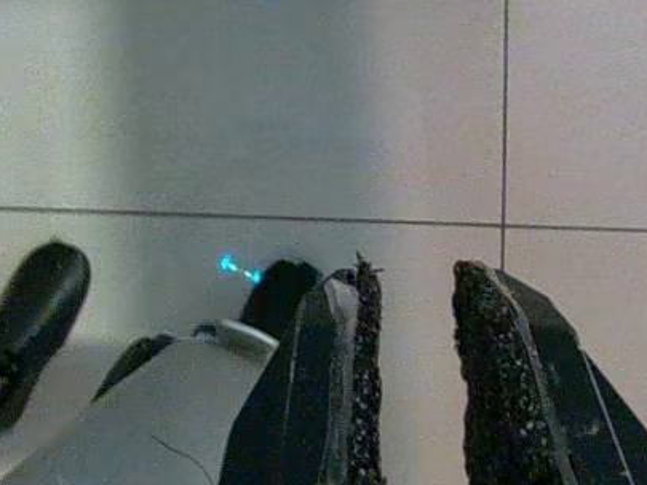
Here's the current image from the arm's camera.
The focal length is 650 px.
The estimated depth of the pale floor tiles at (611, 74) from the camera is 669 millimetres.
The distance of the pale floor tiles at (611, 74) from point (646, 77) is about 39 millimetres.
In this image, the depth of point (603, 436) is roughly 71 millimetres.
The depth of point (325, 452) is 71 millimetres.
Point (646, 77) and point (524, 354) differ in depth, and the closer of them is point (524, 354).
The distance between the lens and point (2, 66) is 654 millimetres.
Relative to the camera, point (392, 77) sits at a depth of 662 millimetres.
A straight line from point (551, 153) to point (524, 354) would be 633 millimetres long.
